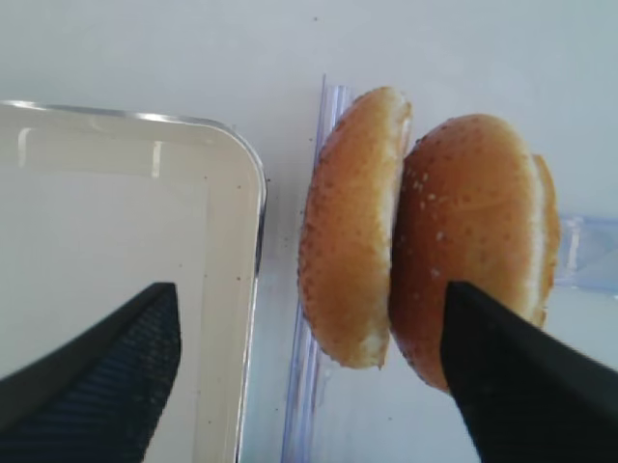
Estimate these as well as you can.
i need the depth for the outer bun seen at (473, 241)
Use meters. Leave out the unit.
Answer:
0.126
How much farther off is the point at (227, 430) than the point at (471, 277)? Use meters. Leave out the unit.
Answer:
0.107
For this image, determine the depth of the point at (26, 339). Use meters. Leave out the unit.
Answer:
0.229
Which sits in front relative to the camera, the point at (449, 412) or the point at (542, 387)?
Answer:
point at (542, 387)
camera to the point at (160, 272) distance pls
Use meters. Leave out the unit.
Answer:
0.225
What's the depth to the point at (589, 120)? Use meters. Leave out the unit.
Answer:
0.210
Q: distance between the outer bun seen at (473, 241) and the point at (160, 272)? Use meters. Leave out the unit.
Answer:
0.152
